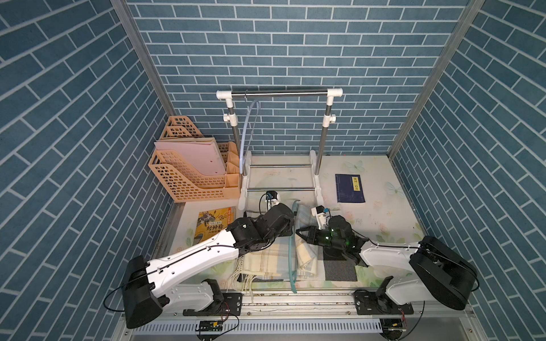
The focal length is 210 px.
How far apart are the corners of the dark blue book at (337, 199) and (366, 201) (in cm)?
14.1
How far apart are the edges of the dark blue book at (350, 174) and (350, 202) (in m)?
0.165
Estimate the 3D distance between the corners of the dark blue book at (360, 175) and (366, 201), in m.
0.158
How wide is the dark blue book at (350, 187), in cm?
13.9
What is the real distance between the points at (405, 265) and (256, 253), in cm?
53.7
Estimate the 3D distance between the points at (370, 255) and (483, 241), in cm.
42.7
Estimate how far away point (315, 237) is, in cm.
74.9
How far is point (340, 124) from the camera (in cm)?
110.9
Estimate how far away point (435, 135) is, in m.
0.919
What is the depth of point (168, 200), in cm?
103.6
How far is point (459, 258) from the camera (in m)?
0.467
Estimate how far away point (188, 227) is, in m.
0.962
